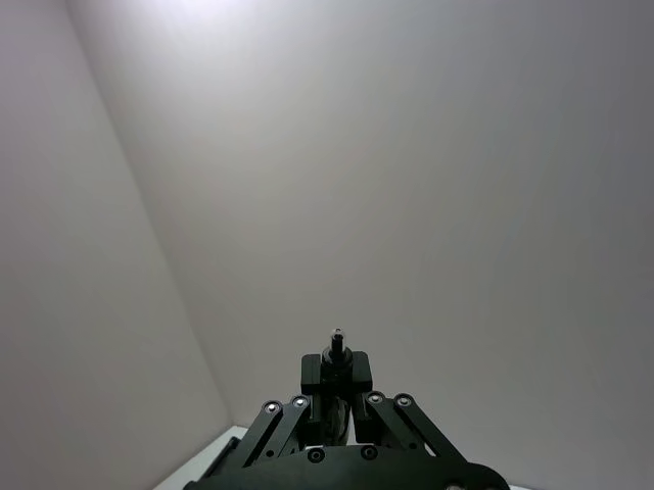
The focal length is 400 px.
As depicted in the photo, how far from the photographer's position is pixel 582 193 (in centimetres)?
39.7

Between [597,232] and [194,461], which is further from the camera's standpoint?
[194,461]

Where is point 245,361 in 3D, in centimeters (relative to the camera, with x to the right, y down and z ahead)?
(-18.4, 27.3, 93.9)

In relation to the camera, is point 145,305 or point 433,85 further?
point 145,305

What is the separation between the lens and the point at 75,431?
2.239 feet

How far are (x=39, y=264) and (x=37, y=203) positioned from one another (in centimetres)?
10.3

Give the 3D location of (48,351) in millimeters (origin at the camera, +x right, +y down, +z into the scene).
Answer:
(-459, 177, 662)

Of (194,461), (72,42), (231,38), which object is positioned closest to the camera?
(231,38)

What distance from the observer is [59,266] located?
0.69 meters

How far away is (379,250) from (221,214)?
343 millimetres

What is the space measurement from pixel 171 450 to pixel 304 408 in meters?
0.82

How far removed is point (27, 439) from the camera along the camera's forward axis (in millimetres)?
630

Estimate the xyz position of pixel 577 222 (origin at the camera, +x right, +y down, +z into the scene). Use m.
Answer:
(0.260, -0.024, 0.410)

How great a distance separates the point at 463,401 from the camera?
0.59 metres

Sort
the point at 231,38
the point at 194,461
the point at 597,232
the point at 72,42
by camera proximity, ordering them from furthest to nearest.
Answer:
the point at 194,461 → the point at 72,42 → the point at 231,38 → the point at 597,232

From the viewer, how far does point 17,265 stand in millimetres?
640

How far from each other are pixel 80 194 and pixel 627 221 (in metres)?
0.81

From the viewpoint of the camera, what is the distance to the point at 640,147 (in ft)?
1.17

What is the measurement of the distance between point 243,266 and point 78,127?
0.40 meters

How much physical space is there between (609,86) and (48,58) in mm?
833

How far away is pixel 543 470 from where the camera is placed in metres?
0.55

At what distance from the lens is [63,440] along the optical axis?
0.67 metres
